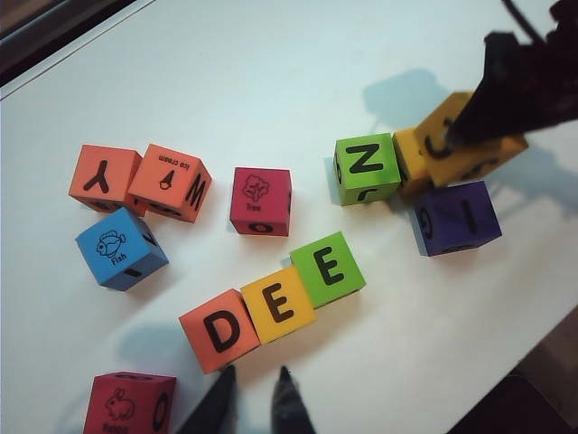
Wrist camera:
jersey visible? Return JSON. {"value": false}
Point to a yellow cube. Return JSON. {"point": [408, 153]}
